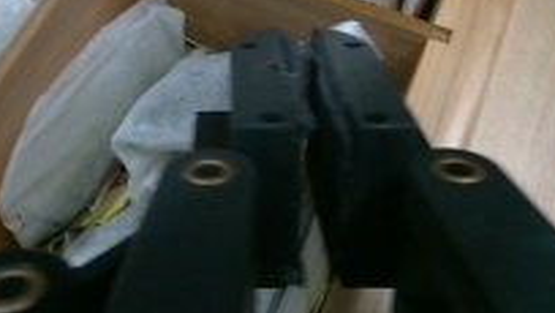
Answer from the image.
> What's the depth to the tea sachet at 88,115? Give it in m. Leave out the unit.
0.119
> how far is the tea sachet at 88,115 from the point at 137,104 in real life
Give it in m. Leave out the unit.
0.012
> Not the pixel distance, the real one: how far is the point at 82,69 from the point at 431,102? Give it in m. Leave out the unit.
0.069
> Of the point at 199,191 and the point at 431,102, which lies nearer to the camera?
point at 199,191
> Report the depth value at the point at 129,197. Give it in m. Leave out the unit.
0.118
